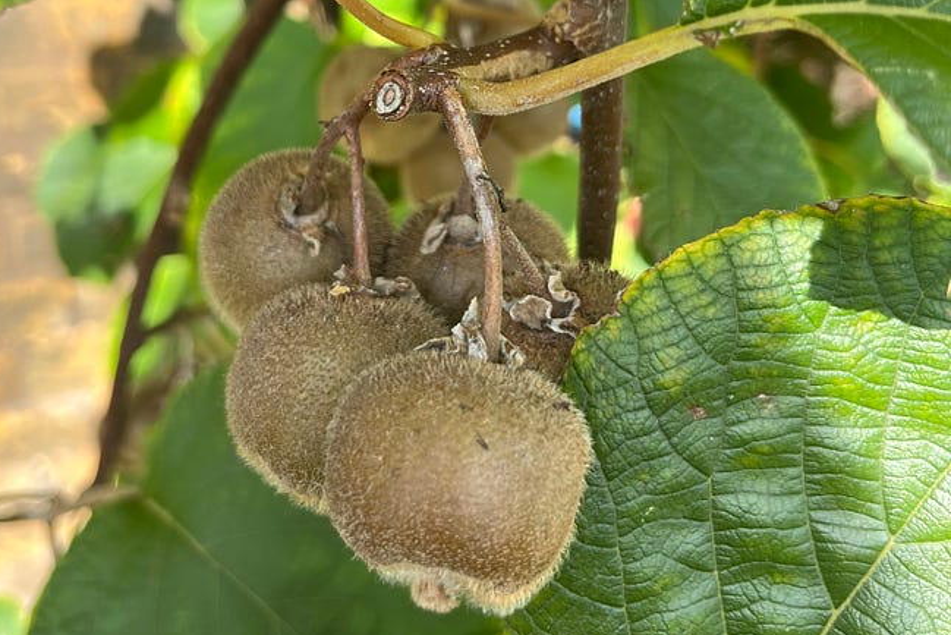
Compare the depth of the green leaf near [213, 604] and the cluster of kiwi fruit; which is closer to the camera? cluster of kiwi fruit
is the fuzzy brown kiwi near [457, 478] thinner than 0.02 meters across no
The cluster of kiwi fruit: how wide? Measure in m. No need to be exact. 0.10
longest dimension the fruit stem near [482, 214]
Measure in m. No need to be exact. 0.05
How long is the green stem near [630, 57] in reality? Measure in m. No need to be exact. 0.08
